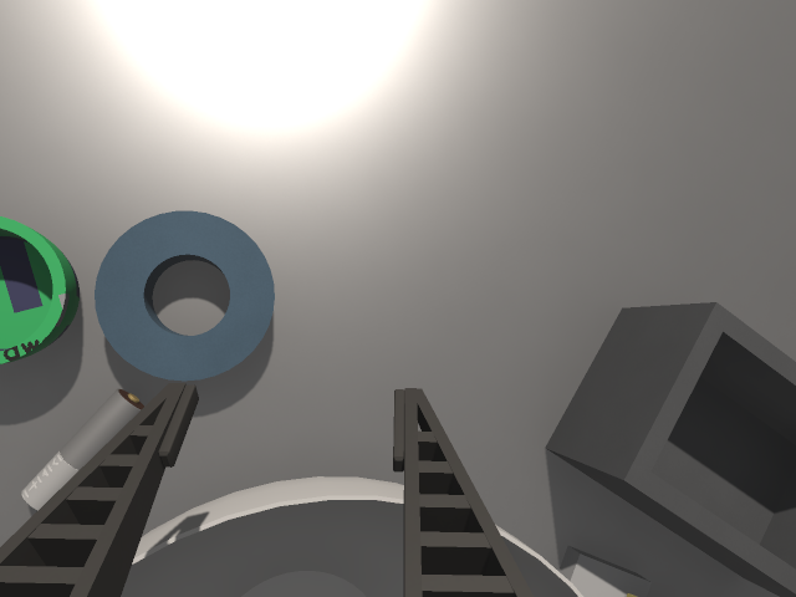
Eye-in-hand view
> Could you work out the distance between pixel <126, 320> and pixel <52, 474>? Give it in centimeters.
6.3
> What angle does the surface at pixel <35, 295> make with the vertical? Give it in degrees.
90
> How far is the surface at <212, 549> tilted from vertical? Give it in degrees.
44
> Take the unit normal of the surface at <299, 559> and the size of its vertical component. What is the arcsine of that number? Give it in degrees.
52
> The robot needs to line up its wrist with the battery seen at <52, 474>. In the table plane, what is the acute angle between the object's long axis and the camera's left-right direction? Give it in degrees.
49
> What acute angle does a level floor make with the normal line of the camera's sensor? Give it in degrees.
76
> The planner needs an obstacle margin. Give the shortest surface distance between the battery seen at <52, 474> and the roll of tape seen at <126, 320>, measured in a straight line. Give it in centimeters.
1.1
